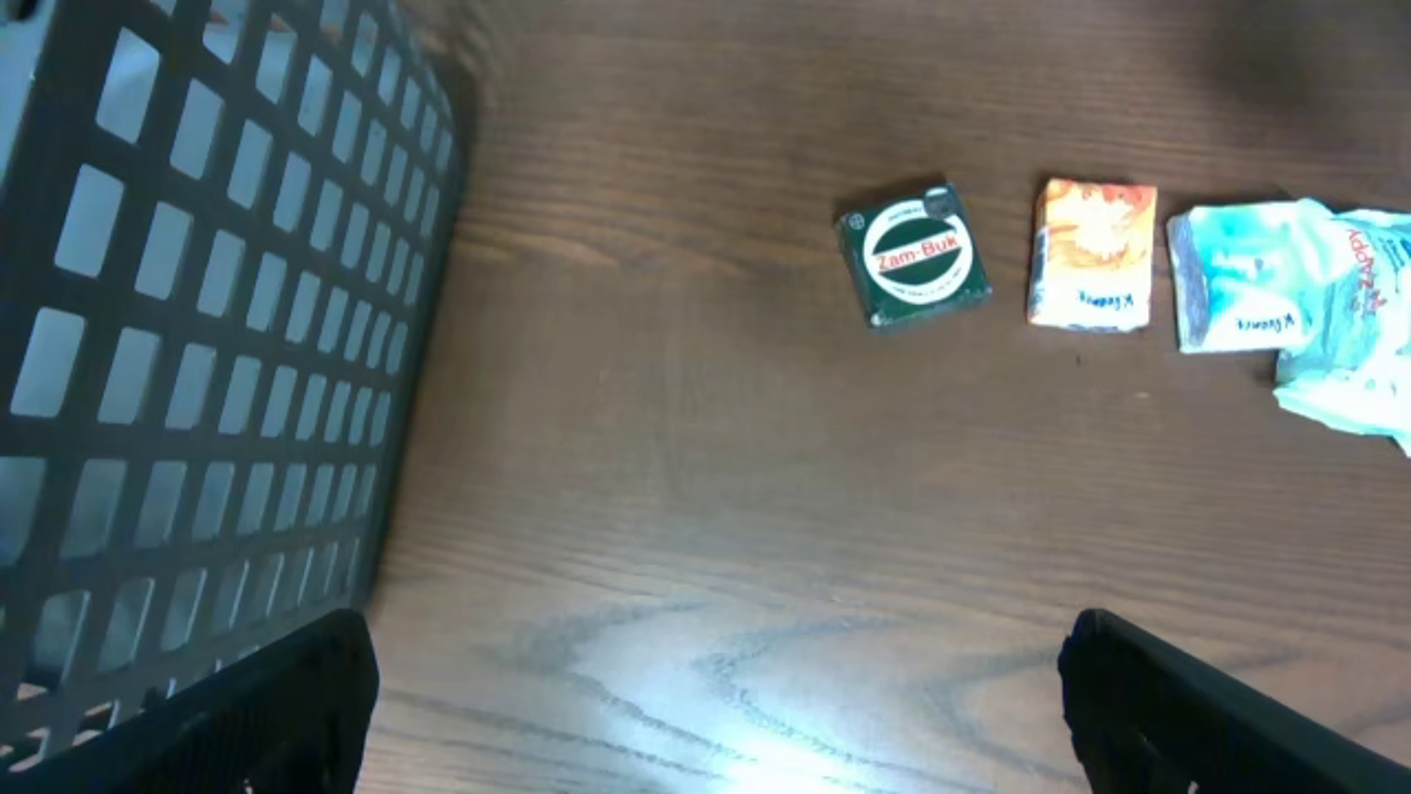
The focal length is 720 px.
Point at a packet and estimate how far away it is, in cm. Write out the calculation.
Location: (1090, 287)
Edges: (1087, 330), (1099, 185)
Size in pixels = √((1099 − 1087)² + (330 − 185)²) = 145 px
Actual size ≈ 7.6 cm
Depth = focal length × actual size ÷ size in pixels = 720 × 7.6 ÷ 145 = 37.7 cm
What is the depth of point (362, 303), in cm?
31.1
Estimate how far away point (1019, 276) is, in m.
0.392
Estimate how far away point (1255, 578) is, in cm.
36.5
